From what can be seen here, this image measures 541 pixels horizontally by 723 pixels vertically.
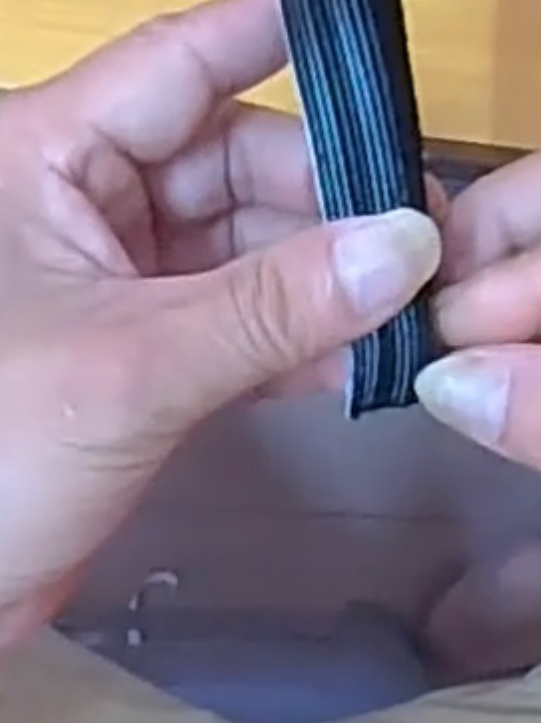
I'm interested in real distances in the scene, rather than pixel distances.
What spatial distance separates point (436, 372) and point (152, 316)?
54 millimetres

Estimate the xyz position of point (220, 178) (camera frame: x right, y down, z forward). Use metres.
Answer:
(-0.010, -0.037, 0.260)

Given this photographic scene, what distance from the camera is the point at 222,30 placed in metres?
0.239

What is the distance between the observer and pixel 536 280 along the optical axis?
225mm

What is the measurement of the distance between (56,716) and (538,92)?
0.831 ft

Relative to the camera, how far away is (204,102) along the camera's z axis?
0.788ft

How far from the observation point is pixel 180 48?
236 millimetres

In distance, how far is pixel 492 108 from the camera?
1.220 ft

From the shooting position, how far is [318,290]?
0.730ft

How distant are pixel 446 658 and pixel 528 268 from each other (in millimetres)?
543

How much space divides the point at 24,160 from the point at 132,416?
50 mm

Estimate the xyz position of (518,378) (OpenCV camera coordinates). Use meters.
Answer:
(0.045, 0.003, 0.225)

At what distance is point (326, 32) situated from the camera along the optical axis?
0.229 meters

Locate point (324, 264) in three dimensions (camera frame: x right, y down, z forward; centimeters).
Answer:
(1.0, -1.7, 22.3)

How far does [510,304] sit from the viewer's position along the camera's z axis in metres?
0.228

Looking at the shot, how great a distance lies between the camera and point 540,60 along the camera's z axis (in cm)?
37.7
